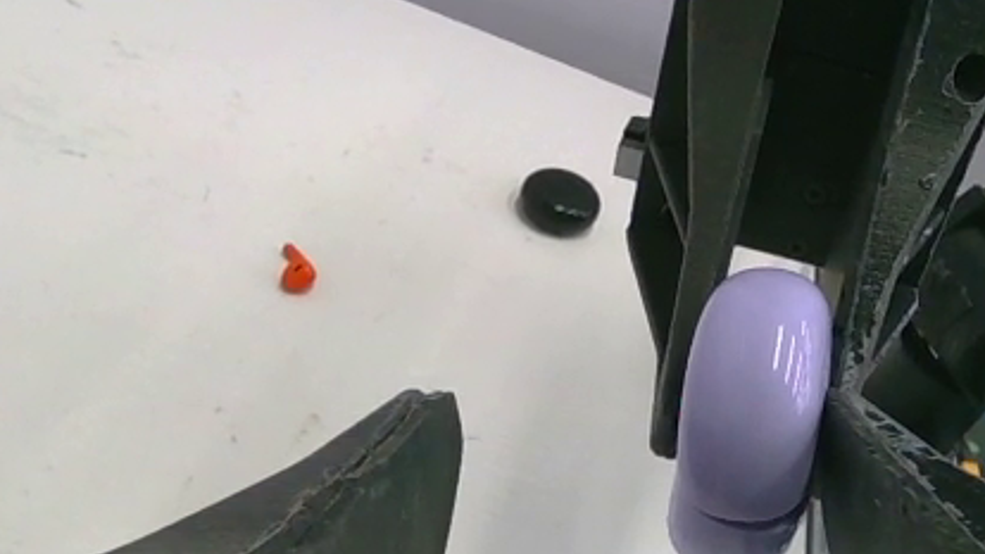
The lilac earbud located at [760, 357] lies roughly 24 millimetres from the fingertips.
